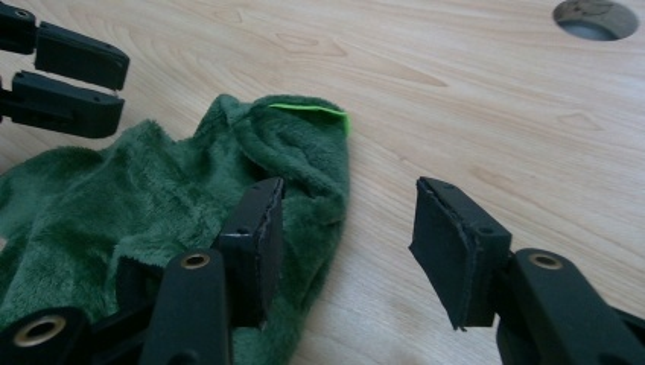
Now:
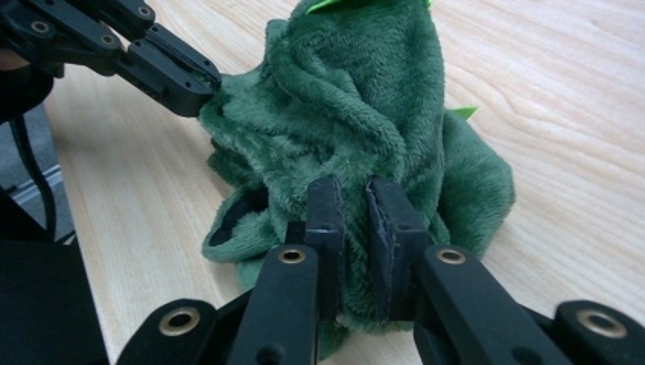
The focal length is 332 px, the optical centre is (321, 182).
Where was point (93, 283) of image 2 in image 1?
out of view
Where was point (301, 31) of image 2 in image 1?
moved
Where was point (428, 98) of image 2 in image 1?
moved
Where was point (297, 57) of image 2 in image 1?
moved
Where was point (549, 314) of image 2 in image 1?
out of view
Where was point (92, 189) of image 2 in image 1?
out of view
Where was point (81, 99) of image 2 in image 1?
out of view
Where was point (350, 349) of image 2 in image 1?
out of view
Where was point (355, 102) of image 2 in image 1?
moved
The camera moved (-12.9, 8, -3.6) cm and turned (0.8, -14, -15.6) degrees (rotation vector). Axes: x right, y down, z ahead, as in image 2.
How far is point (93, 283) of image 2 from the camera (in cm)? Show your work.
In image 1: out of view, so can't triangulate
Estimated depth ≈ 17.7 cm
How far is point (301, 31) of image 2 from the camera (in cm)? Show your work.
In image 1: it moved, so can't triangulate
Estimated depth ≈ 10.7 cm
